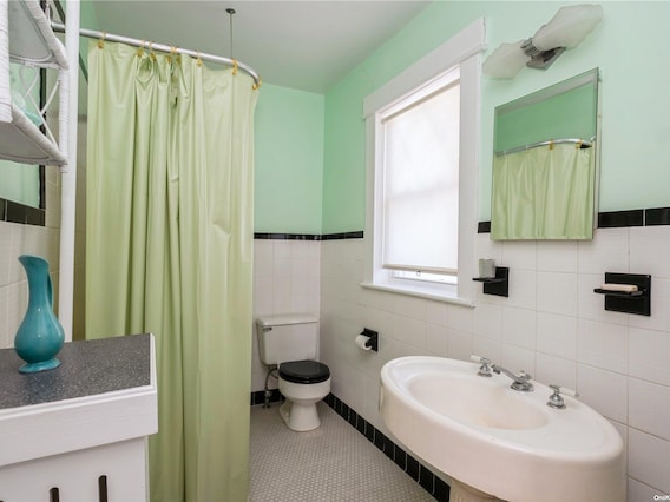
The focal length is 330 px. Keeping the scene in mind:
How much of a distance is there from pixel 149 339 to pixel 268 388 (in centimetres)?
178

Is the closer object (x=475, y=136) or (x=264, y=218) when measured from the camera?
(x=475, y=136)

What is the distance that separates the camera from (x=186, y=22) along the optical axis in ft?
5.93

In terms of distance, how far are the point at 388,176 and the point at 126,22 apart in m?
1.72

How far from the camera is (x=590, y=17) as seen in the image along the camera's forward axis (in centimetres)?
106

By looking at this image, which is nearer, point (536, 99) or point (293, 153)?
point (536, 99)

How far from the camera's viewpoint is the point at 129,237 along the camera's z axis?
134 centimetres

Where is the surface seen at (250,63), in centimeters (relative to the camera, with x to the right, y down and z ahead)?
(-57, -126, 221)

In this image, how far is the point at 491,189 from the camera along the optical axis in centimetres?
141

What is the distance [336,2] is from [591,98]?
1250mm

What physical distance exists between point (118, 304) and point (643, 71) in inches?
76.4

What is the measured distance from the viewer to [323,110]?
2.68 metres

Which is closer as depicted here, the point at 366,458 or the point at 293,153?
the point at 366,458

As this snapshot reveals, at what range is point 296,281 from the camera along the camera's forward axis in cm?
261

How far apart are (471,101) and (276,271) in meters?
1.70

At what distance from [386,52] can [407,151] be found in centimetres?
62

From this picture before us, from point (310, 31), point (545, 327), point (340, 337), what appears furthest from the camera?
point (340, 337)

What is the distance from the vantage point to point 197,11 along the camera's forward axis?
1.71 m

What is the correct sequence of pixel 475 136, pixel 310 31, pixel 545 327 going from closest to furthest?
pixel 545 327, pixel 475 136, pixel 310 31

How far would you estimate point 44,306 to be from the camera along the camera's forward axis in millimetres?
689

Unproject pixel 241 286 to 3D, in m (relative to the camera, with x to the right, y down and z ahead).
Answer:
(-0.45, 0.17, 1.57)

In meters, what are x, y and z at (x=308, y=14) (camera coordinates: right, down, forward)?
(-0.14, -1.25, 1.75)

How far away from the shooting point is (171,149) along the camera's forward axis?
4.62 feet
